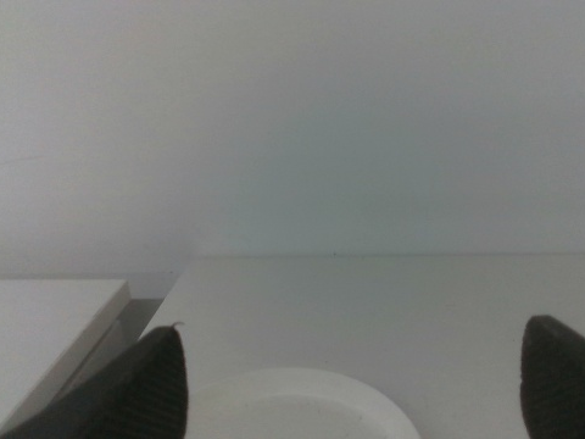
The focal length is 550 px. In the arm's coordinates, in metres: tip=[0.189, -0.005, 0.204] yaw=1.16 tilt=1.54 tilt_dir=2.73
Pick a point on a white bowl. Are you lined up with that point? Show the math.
White bowl: at (311, 409)
Where the gripper would land if lowered vertically: below the picture
Error right in the picture ≈ -0.021 m
Error up in the picture ≈ 0.225 m
Picture right, in the arm's axes = (cos(yaw), sin(yaw)) = (cos(1.16), sin(1.16)) = (0.399, 0.917)
Picture up, in the arm's axes = (-sin(yaw), cos(yaw)) = (-0.917, 0.399)
Move = error right * picture right + error up * picture up = -0.021 * (0.399, 0.917) + 0.225 * (-0.917, 0.399) = (-0.215, 0.071) m
Goal = tip + move = (0.189, -0.005) + (-0.215, 0.071) = (-0.026, 0.066) m
Length of the move = sqrt((-0.215)^2 + 0.071^2) = 0.226 m
Lined up (within 0.02 m)? 0.226 >= 0.02, so no
